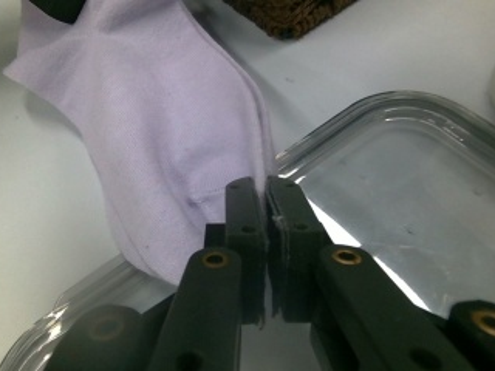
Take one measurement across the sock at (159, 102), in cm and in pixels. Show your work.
Actual size ≈ 7.9 cm
Edge pixels: (88, 149), (229, 57)
Apparent size = √((229 − 88)² + (149 − 57)²) = 168 px
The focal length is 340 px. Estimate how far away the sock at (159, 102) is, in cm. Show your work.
Distance from the camera = focal length × actual size / apparent size = 340 × 7.9 / 168 = 16.0 cm
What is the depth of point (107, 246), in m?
0.14
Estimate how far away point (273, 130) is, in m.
0.15
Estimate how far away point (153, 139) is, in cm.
12.9
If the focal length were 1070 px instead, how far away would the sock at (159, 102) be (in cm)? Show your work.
Distance from the camera = focal length × actual size / apparent size = 1070 × 7.9 / 168 = 50.3 cm
